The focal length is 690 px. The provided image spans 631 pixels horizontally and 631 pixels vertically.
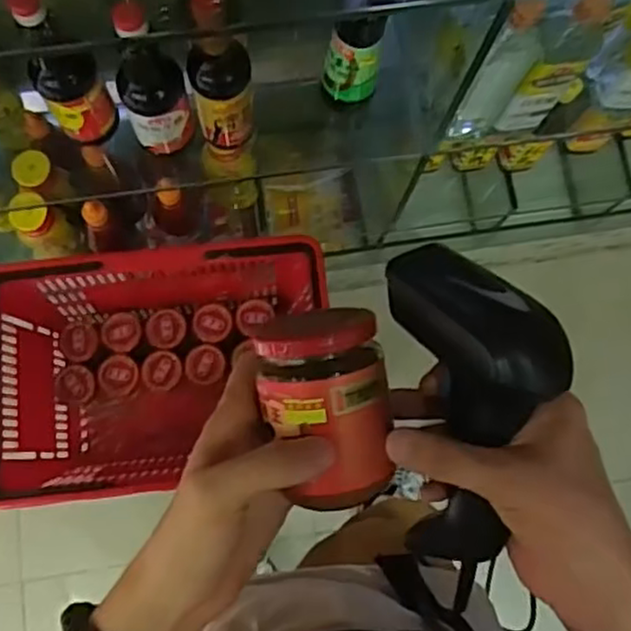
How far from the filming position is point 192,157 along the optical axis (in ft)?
3.36

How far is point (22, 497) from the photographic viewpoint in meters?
0.96

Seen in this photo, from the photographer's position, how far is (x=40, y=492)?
3.115 feet

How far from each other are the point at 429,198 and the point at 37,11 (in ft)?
3.02

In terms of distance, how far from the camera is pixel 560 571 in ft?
1.08

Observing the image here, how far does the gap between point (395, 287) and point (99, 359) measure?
87.4 centimetres

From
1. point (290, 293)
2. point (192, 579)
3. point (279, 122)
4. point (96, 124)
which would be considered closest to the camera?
point (192, 579)

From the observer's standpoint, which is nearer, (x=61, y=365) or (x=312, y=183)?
(x=61, y=365)

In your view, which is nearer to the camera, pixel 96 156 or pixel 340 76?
pixel 340 76

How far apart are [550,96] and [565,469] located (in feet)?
1.88

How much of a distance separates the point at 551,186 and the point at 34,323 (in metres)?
0.99

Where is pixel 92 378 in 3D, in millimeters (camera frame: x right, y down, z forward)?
(-358, 101, 1105)

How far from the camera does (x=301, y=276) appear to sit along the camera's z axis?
3.442 ft

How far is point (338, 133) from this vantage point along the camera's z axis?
149.0cm

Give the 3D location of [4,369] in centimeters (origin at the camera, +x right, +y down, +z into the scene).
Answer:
(-43.7, 7.6, 96.5)

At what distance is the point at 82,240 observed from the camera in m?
1.04

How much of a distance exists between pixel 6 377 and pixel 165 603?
0.75 metres

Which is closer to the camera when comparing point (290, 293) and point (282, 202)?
point (290, 293)

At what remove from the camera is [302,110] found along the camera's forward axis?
1.32 m

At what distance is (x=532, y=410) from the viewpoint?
35.6cm

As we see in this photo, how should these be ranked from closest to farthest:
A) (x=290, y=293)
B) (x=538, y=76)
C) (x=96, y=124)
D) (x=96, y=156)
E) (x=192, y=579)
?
(x=192, y=579)
(x=538, y=76)
(x=96, y=124)
(x=96, y=156)
(x=290, y=293)

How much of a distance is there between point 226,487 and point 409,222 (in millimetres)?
1169

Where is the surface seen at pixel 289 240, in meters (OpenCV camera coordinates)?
(-0.039, -0.110, 1.011)
